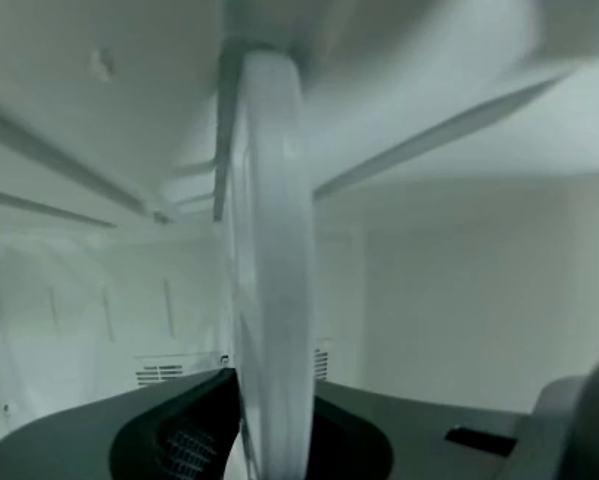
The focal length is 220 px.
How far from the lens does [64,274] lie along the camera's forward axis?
0.12 m

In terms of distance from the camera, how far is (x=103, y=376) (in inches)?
5.01

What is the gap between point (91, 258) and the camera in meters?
0.14

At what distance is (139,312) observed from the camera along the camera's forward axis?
150 mm

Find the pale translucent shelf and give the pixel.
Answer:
(265, 276)

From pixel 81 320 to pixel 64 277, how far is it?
0.04 metres

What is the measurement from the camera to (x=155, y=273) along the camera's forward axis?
6.25 inches

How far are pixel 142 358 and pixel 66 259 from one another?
11.4 centimetres

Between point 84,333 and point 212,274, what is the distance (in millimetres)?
133

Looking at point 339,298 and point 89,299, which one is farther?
point 339,298

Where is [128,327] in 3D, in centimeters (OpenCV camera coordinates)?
(-14.4, 7.5, 14.4)

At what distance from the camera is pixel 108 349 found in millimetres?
133

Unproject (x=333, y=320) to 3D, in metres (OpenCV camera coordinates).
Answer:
(0.037, 0.081, 0.222)

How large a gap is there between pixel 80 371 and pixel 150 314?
0.320 ft

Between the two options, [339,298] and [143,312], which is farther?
[339,298]

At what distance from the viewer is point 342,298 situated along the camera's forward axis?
22.8 centimetres

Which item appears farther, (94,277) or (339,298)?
(339,298)

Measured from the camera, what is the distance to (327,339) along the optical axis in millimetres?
218
